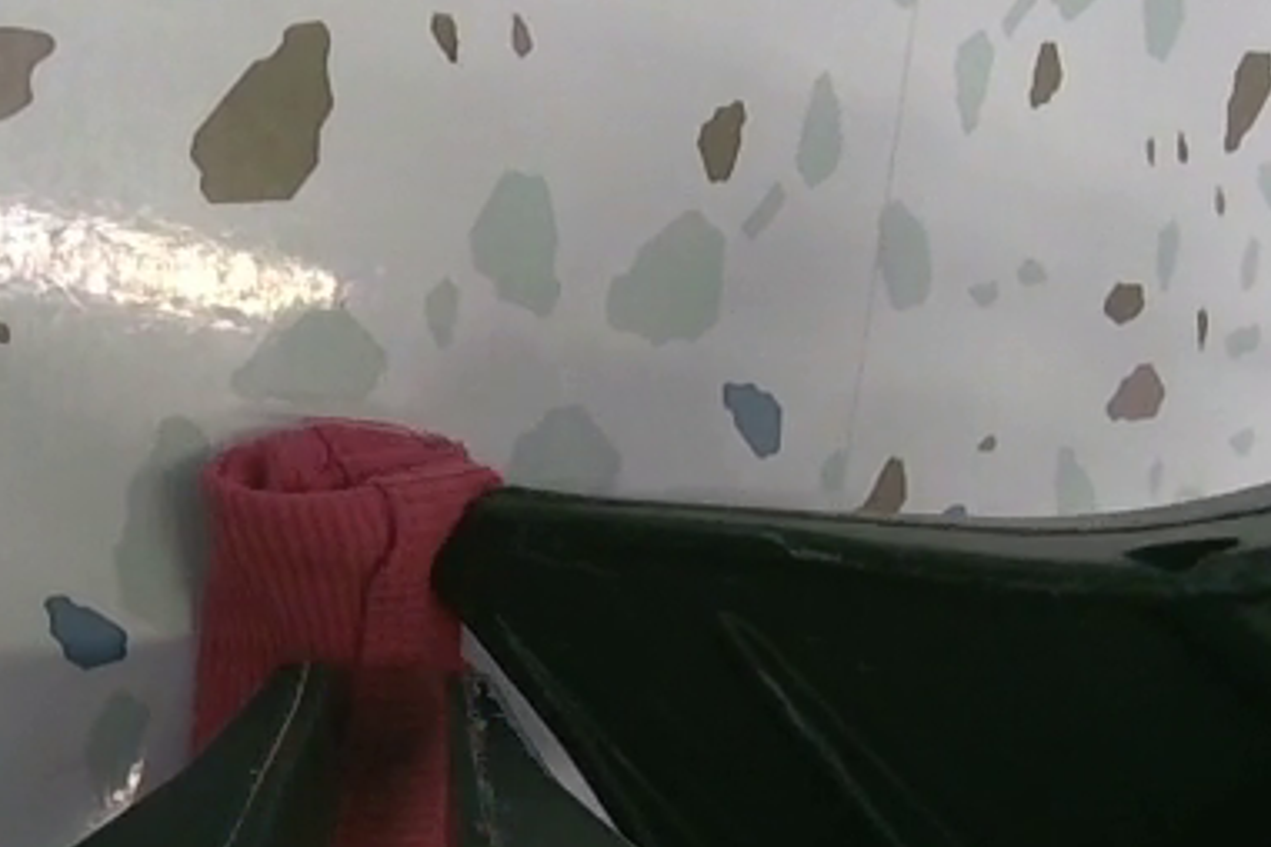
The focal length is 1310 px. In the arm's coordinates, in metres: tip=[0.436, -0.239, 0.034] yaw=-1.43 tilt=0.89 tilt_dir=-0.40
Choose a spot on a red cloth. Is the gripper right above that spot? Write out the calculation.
Red cloth: at (328, 511)
Going straight down, the gripper lands at: (368, 686)
Error right in the image ≈ -0.005 m
Error up in the image ≈ 0.022 m
Image right, in the arm's axes = (cos(yaw), sin(yaw)) = (cos(-1.43), sin(-1.43)) = (0.140, -0.990)
Image up, in the arm's axes = (-sin(yaw), cos(yaw)) = (0.990, 0.140)
Move = error right · image right + error up · image up = -0.005 · (0.140, -0.990) + 0.022 · (0.990, 0.140) = (0.021, 0.008) m
Goal = tip + move = (0.436, -0.239) + (0.021, 0.008) = (0.457, -0.231) m
Length of the move = √(0.021² + 0.008²) = 0.022 m
Lined up (within 0.02 m)? 0.022 ≥ 0.02, so no
